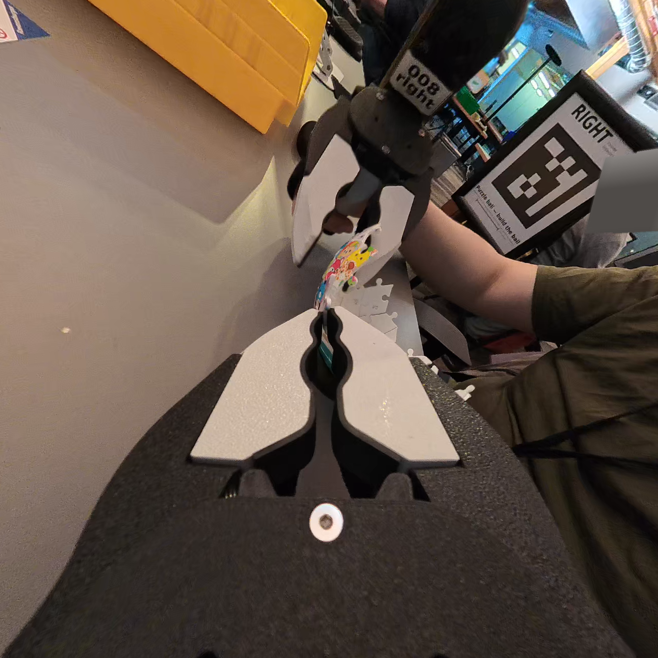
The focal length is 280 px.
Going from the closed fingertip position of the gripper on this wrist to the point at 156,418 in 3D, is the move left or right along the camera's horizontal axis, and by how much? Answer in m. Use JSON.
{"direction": "left", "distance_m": 0.086}

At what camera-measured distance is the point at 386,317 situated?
0.199 metres

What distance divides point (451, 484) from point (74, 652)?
0.065 metres

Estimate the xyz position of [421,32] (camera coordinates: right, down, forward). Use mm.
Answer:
(53, -169, 157)

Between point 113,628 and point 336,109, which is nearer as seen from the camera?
point 113,628

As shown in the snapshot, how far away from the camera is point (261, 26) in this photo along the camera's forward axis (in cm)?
25.1

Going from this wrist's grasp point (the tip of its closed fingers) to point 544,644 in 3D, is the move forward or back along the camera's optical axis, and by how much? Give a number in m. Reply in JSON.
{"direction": "back", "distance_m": 0.106}

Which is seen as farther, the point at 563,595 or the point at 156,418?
the point at 156,418

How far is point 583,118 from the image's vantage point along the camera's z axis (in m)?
0.555

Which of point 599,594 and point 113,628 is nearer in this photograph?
point 113,628

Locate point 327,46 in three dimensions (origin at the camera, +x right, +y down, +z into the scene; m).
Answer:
(-0.004, -0.785, 0.767)

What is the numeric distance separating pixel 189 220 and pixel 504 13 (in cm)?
21.7

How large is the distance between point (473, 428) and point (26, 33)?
14.70 inches

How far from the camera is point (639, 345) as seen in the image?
1.017ft

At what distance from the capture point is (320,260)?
11.28 inches

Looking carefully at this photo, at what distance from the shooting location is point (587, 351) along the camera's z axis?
0.346m

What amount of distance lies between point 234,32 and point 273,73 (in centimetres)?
4.3

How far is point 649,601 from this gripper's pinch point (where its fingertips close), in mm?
373

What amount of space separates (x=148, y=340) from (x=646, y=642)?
45.2 centimetres

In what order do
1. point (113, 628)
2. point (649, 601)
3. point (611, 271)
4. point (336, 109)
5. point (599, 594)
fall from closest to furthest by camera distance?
point (113, 628)
point (336, 109)
point (649, 601)
point (599, 594)
point (611, 271)

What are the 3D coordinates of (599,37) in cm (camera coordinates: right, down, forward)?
(438.1, -472.5, 447.0)

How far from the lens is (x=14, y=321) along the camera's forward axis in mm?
125

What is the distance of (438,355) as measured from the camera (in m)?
0.650

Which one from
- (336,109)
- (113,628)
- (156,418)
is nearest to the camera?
(113,628)

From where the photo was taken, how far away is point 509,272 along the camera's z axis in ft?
1.309

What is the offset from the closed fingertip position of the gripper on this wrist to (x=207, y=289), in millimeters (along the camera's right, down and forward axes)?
(-83, -19, 48)

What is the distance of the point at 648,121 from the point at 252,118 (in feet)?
24.887
